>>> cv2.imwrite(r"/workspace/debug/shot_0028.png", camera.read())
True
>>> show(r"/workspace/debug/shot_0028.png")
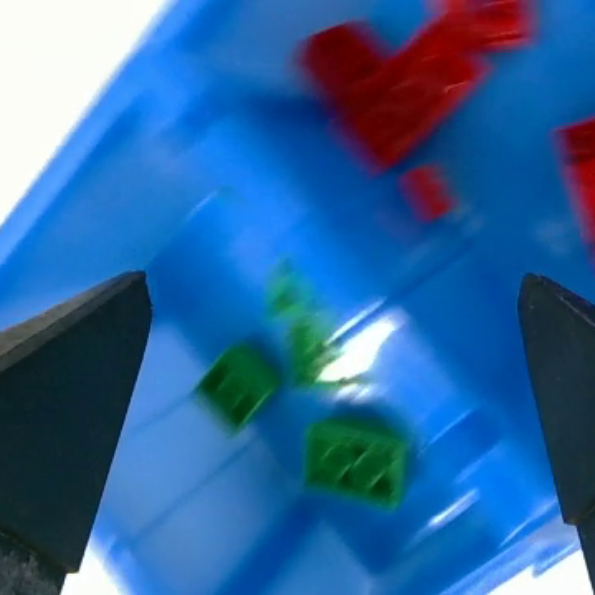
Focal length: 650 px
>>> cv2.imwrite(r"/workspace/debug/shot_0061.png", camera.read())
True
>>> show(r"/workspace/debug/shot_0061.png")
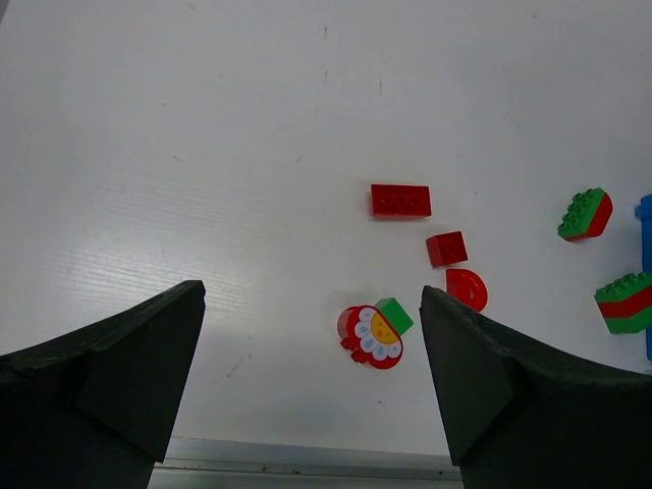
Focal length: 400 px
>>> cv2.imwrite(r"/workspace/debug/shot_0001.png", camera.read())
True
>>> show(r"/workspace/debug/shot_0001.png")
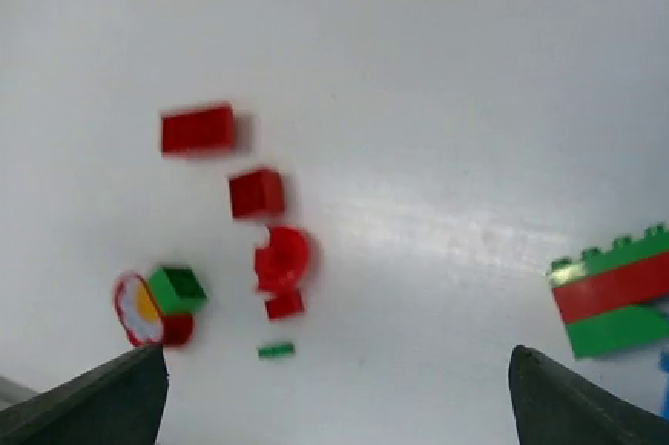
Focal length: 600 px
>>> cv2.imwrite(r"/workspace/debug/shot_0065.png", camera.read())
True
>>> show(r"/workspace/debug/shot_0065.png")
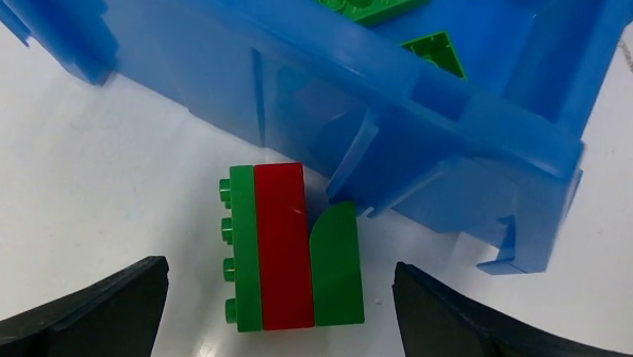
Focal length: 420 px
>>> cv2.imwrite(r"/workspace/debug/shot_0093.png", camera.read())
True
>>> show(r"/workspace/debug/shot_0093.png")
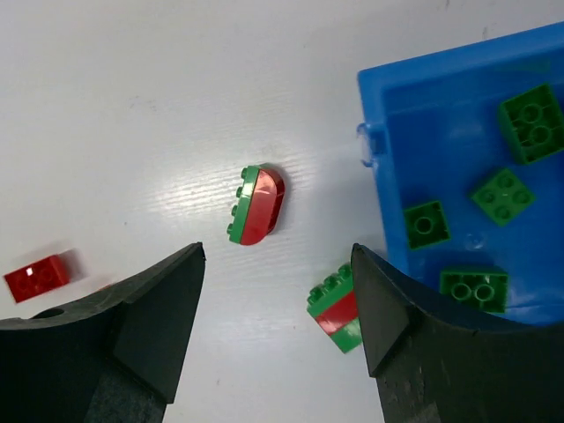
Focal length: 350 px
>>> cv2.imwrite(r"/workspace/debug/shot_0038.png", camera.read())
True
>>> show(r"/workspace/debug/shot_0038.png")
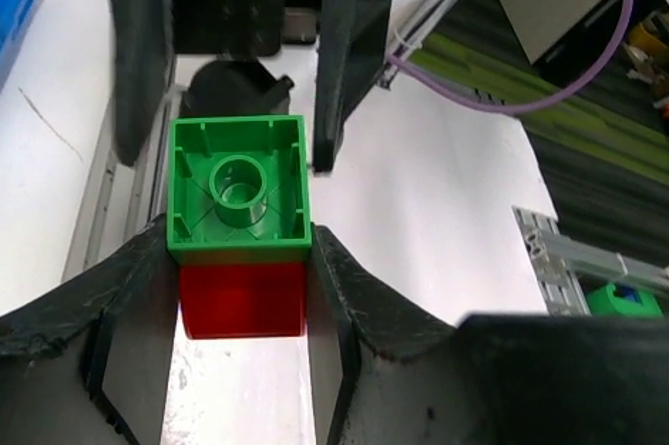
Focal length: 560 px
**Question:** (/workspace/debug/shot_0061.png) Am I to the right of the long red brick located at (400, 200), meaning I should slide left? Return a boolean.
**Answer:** false

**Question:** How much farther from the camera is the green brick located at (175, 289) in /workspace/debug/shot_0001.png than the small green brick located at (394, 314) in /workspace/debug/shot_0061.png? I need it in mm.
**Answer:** 62

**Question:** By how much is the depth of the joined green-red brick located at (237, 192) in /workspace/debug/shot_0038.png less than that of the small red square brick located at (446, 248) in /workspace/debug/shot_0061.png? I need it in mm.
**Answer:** 269

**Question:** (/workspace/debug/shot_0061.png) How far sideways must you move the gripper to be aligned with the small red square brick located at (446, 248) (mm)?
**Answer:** right: 127

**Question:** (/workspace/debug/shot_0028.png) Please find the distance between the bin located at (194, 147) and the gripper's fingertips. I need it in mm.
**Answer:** 95

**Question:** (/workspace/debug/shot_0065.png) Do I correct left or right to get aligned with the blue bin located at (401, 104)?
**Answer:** right

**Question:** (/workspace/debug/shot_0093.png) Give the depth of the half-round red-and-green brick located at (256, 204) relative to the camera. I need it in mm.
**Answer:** 273

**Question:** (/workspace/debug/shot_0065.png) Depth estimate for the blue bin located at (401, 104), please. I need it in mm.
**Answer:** 86

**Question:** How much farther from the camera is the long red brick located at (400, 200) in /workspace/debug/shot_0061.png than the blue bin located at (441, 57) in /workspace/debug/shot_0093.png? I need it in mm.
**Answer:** 247

